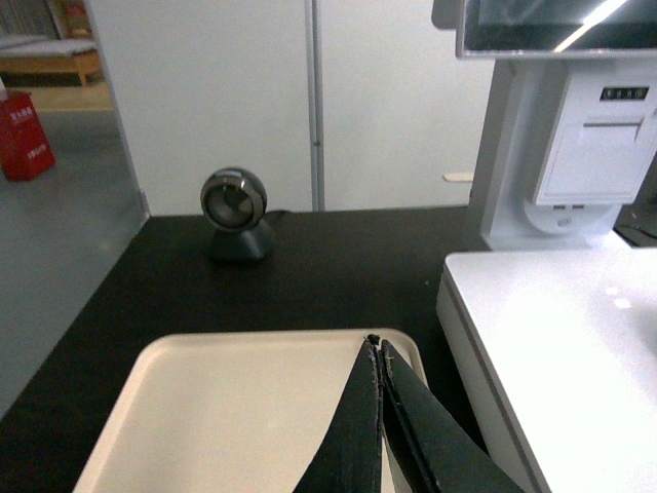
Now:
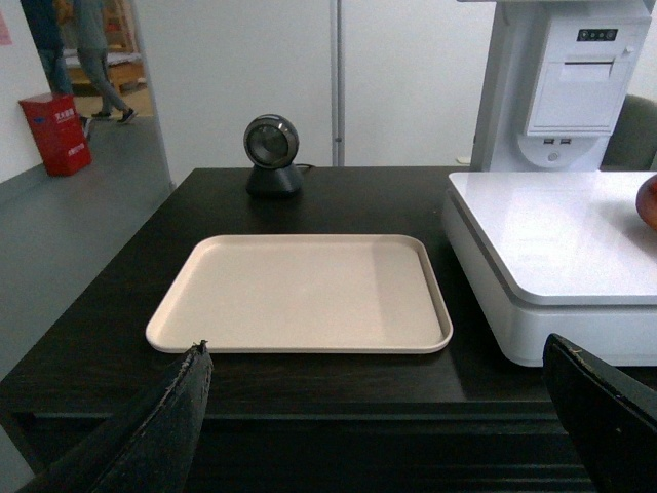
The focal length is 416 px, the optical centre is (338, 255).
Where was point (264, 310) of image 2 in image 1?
[221, 465]
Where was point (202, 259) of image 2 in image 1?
[147, 376]
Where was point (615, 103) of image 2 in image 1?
[640, 168]
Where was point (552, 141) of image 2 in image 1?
[564, 206]
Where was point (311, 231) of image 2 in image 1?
[283, 319]
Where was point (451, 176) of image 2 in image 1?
[448, 259]
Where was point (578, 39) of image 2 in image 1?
[601, 98]
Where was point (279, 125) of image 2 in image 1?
[242, 184]
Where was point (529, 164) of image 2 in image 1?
[535, 229]
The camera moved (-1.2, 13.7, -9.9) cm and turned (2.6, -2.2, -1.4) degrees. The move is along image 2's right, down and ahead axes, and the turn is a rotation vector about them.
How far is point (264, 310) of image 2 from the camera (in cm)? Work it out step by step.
Same point in image 1: (221, 465)
Lens distortion: small
Without the rotation = (221, 465) rotated by (-2.6, 2.2, 1.4) degrees = (230, 484)
Parallax in y = 484 - 310 = 174 px
Pixels from centre = 484 - 255 = 229 px
Depth = (focal length * move down - pixels from centre * move ahead) / parallax = (416 * 13.7 - 229 * (-9.9)) / 174 = (5699.2 - (-2267.1)) / 174 = 7966.3 / 174 = 45.8 cm
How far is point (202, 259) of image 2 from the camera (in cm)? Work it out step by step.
Same point in image 1: (147, 376)
Lens distortion: small
Without the rotation = (147, 376) rotated by (-2.6, 2.2, 1.4) degrees = (160, 390)
Parallax in y = 390 - 259 = 131 px
Pixels from centre = 390 - 255 = 135 px
Depth = (focal length * move down - pixels from centre * move ahead) / parallax = (416 * 13.7 - 135 * (-9.9)) / 131 = (5699.2 - (-1336.5)) / 131 = 7035.7 / 131 = 53.7 cm
